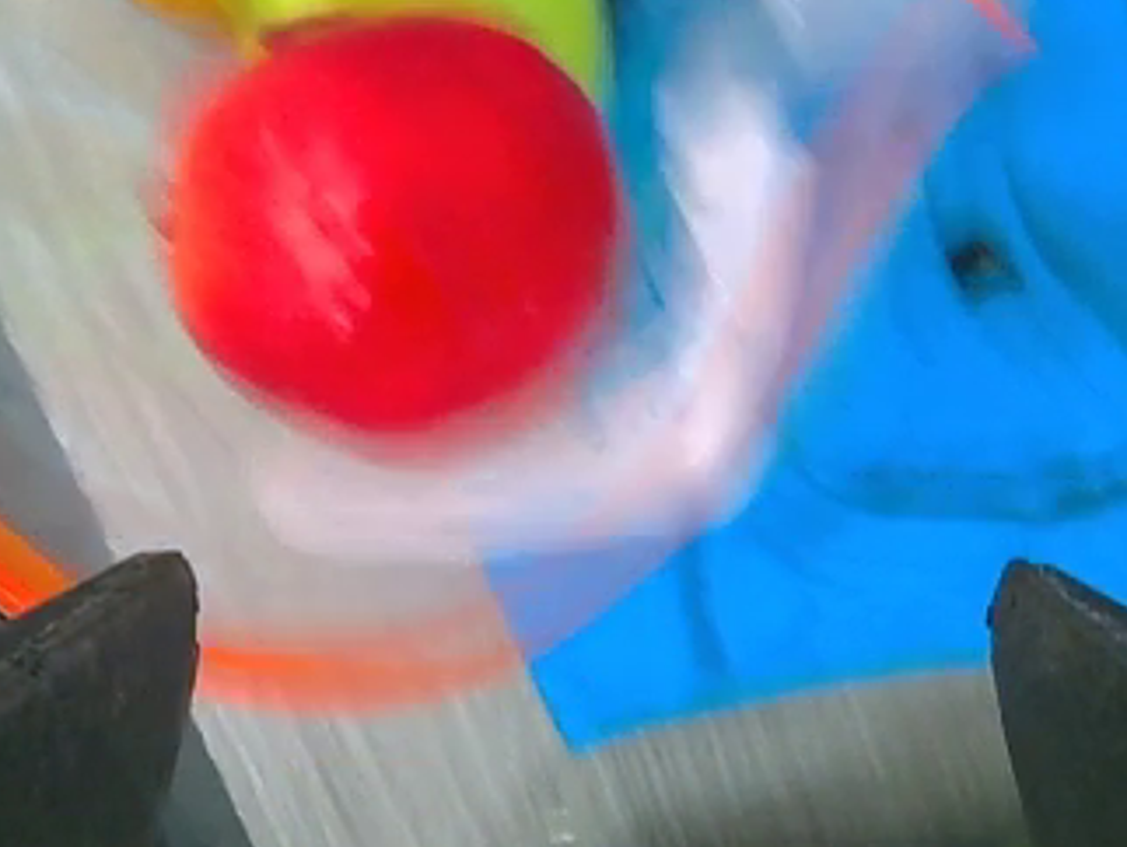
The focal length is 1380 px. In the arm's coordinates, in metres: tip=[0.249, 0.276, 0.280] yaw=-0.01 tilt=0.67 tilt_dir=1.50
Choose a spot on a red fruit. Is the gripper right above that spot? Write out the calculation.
Red fruit: pixel (393, 222)
Going straight down, the gripper lands at: (558, 298)
Offset right in the picture ≈ -0.026 m
Offset up in the picture ≈ 0.036 m
Picture right, in the arm's axes = (cos(yaw), sin(yaw)) = (cos(-0.01), sin(-0.01)) = (1.000, -0.010)
Picture up, in the arm's axes = (-sin(yaw), cos(yaw)) = (0.010, 1.000)
Move = offset right * picture right + offset up * picture up = -0.026 * (1.000, -0.010) + 0.036 * (0.010, 1.000) = (-0.026, 0.036) m
Target = tip + move = (0.249, 0.276) + (-0.026, 0.036) = (0.223, 0.312) m
Length of the move = sqrt((-0.026)^2 + 0.036^2) = 0.044 m
Lined up (within 0.02 m)? 0.044 >= 0.02, so no
